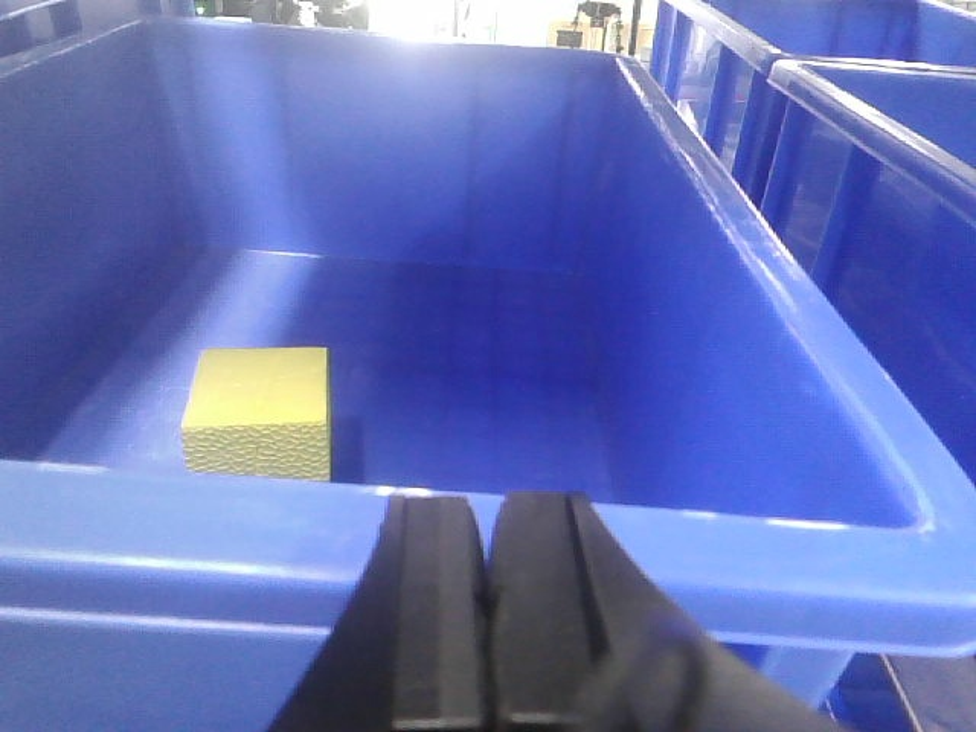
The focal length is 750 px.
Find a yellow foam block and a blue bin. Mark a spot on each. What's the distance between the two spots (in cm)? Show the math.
Yellow foam block: at (260, 412), depth ≈ 31.3 cm
Blue bin: at (719, 528), depth ≈ 15.6 cm
Difference across the image ≈ 14.2 cm
Depth difference = 31.3 - 15.6 = 15.7 cm
Total distance = sqrt(difference across the image^2 + depth difference^2) = sqrt(14.2^2 + 15.7^2) = 21.2 cm
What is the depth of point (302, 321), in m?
0.490
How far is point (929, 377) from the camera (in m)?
0.378
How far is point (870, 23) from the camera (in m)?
1.098
